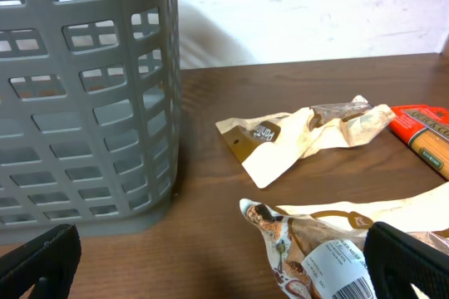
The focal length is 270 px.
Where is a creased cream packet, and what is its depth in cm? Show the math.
Location: (273, 139)
Edge pixels: (235, 155), (382, 129)
Size in the image = sqrt((382 - 235)^2 + (155 - 129)^2) = 149 px
Physical size ≈ 17.8 cm
Distance = focal length * physical size / size in the image = 270 * 17.8 / 149 = 32.3 cm
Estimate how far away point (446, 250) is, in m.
0.232
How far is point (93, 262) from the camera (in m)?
0.239
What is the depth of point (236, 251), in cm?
24.3
